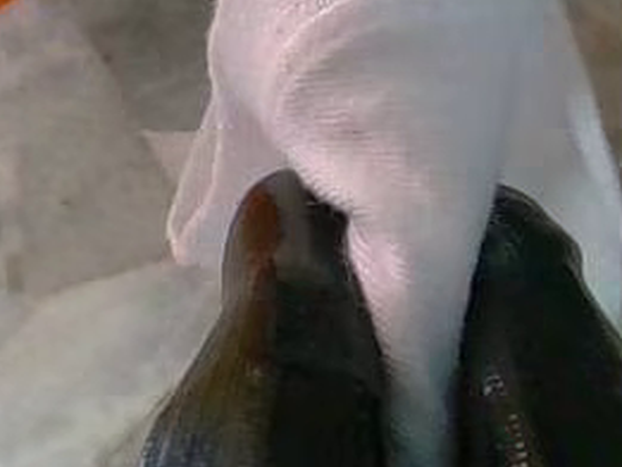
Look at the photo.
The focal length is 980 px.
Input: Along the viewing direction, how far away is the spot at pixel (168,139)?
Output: Roughly 95.8 centimetres.
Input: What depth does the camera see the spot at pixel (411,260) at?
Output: Roughly 6.8 centimetres.
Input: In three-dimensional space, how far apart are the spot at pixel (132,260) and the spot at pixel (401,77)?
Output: Roughly 85.3 centimetres.
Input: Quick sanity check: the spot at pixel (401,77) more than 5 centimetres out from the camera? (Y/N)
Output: Y.
